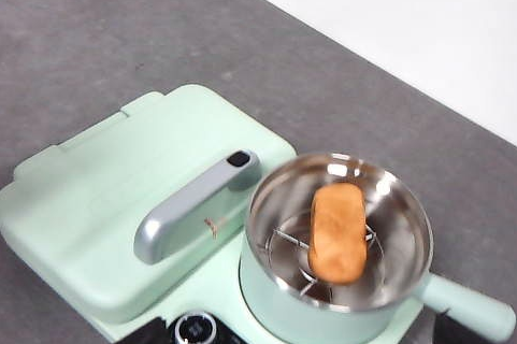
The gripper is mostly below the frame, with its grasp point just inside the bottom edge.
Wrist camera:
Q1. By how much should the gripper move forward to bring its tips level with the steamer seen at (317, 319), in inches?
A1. 8.3 inches

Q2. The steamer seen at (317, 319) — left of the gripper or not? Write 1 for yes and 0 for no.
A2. 0

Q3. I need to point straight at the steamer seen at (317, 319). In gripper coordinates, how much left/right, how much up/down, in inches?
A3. right by 0.5 inches, then down by 5.3 inches

